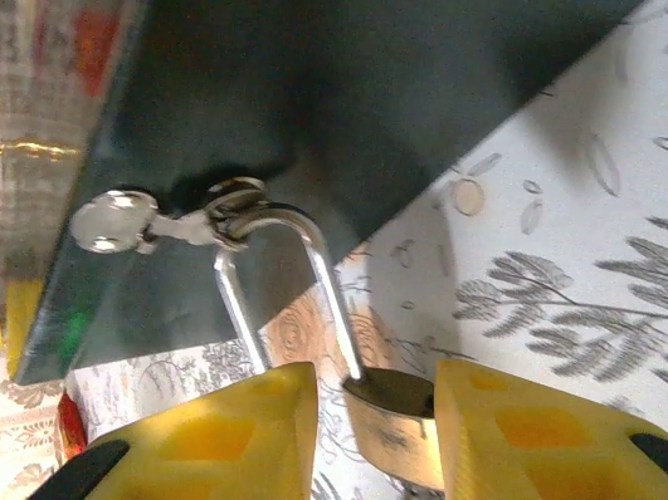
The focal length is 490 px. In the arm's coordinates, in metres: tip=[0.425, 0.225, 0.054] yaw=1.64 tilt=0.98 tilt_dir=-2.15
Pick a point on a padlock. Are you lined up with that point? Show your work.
Padlock: at (398, 439)
Going straight down, the gripper lands at: (499, 352)
Error right in the picture ≈ -0.016 m
Error up in the picture ≈ -0.020 m
Picture right, in the arm's axes = (cos(yaw), sin(yaw)) = (cos(1.64), sin(1.64)) = (-0.069, 0.998)
Picture up, in the arm's axes = (-sin(yaw), cos(yaw)) = (-0.998, -0.069)
Move = error right × picture right + error up × picture up = -0.016 × (-0.069, 0.998) + (-0.020) × (-0.998, -0.069) = (0.021, -0.015) m
Goal = tip + move = (0.425, 0.225) + (0.021, -0.015) = (0.446, 0.210) m
Length of the move = √(0.021² + (-0.015)²) = 0.026 m
Lined up (within 0.02 m)? 0.026 ≥ 0.02, so no
